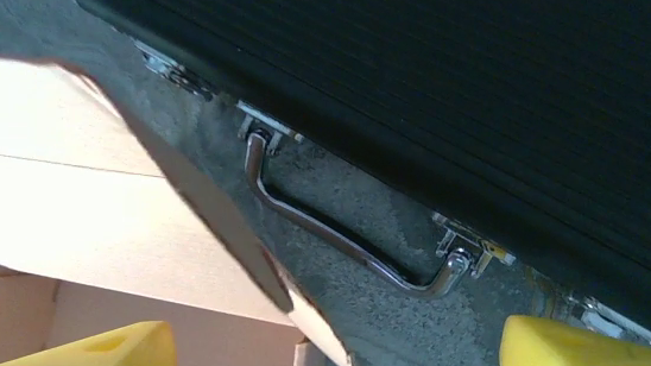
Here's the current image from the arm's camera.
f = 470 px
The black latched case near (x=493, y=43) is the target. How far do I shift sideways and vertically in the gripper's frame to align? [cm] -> 5.0 cm to the right and 4.4 cm up
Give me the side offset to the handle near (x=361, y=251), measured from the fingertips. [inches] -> 0.5 in to the right
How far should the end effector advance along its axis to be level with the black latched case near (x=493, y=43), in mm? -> 80 mm
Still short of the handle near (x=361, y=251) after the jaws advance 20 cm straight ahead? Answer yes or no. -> no
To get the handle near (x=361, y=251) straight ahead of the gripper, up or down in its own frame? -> down
